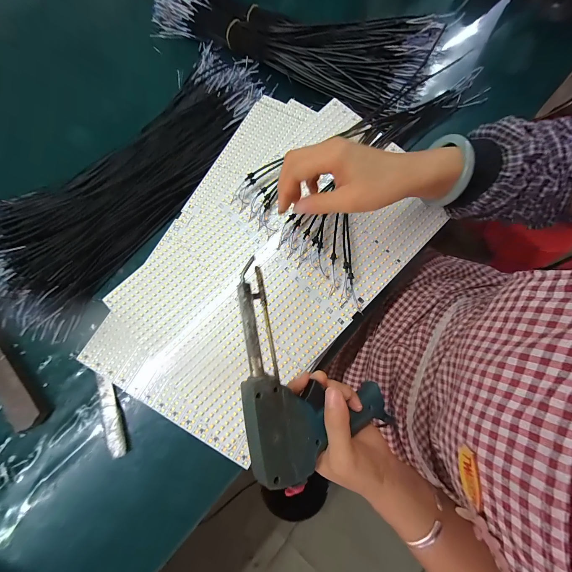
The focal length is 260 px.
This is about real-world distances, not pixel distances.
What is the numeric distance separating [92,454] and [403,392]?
1.346 feet

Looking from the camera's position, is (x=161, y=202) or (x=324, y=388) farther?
(x=161, y=202)

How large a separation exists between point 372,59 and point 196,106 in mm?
263

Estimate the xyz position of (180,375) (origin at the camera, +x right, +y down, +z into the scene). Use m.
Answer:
(-0.121, 0.103, 0.302)

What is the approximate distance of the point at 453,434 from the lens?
0.724ft

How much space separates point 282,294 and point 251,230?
9.4 cm

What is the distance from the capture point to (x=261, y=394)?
0.694ft

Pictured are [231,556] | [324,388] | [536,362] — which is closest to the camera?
[536,362]

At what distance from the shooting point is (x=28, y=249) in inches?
12.50

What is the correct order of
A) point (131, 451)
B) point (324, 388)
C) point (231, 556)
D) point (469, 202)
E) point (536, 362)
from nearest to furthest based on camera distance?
point (536, 362), point (324, 388), point (469, 202), point (131, 451), point (231, 556)

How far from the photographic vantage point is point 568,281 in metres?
0.187

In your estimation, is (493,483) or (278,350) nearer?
(493,483)

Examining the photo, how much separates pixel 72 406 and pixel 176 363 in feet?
0.532

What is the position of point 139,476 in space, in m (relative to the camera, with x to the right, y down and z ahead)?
(-0.176, 0.228, 0.314)

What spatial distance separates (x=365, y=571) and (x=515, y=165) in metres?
1.438

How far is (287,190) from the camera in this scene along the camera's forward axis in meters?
0.261

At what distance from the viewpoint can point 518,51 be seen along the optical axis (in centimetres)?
48.0

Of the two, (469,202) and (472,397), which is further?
(469,202)

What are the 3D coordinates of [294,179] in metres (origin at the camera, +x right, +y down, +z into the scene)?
(0.008, -0.103, 0.254)

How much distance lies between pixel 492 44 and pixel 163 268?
0.702 metres

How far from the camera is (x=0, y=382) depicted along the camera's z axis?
33.2 cm

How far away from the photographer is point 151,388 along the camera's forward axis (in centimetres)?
30.0

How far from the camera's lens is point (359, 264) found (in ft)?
1.083
